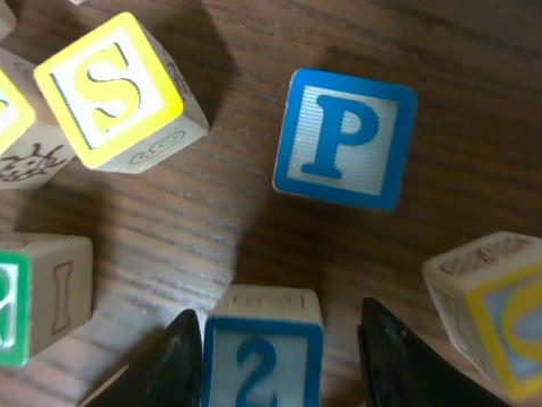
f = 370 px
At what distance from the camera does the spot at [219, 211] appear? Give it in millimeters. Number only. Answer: 120
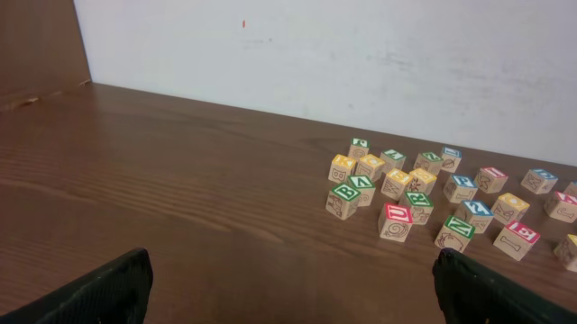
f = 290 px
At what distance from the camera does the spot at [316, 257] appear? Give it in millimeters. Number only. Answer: 309
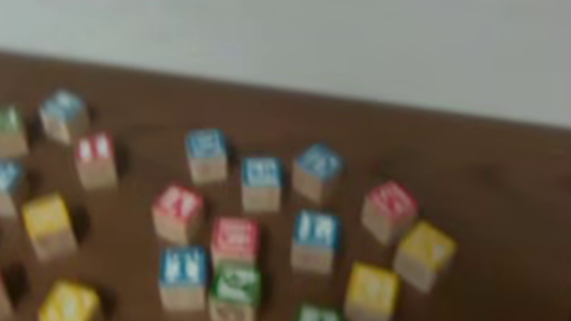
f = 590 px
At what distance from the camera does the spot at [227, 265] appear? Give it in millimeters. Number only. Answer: 416
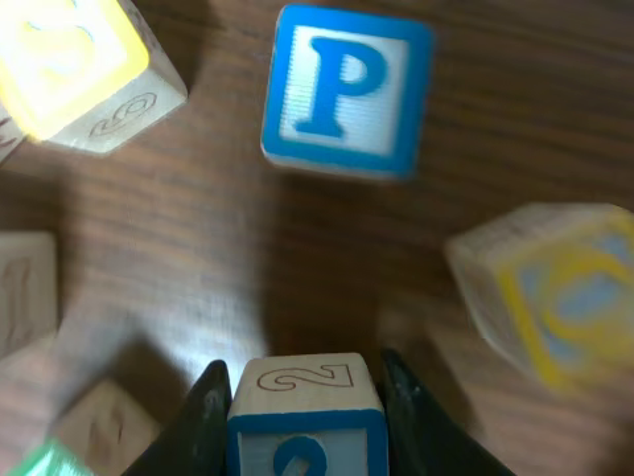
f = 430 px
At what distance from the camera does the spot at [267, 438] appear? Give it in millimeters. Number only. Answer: 73
